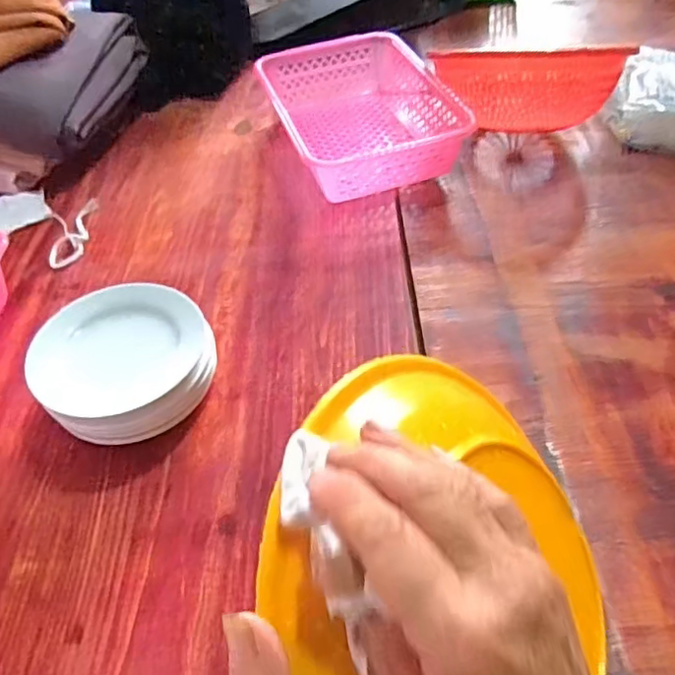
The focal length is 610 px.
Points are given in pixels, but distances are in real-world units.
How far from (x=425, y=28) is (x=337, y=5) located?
224 millimetres

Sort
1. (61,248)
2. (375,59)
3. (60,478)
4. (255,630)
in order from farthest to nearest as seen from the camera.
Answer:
(375,59) > (61,248) > (60,478) > (255,630)

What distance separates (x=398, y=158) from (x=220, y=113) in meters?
0.350

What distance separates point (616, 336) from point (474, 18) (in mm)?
848

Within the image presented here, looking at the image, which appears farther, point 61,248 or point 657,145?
point 657,145

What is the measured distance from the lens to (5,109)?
0.759 m

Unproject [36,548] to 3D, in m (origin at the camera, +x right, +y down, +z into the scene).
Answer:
(-0.234, 0.164, 0.472)

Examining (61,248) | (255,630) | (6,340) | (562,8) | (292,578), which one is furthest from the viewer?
(562,8)

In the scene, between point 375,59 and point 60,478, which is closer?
point 60,478

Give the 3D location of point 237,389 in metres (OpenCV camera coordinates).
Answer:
(-0.093, 0.048, 0.567)

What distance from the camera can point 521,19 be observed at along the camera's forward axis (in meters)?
1.195

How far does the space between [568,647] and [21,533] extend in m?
0.432

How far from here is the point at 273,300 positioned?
64.5 centimetres

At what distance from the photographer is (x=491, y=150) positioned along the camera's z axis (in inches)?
33.30

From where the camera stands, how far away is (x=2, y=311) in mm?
632

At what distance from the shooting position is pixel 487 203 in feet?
2.625

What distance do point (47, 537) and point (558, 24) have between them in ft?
4.031

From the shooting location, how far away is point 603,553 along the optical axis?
0.442 meters

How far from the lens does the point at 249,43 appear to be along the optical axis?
96.8cm

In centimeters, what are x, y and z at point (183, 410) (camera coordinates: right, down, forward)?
(-13.1, 6.2, 51.8)

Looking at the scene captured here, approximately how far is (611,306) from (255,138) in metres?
0.527

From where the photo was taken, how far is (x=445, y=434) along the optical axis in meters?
0.288
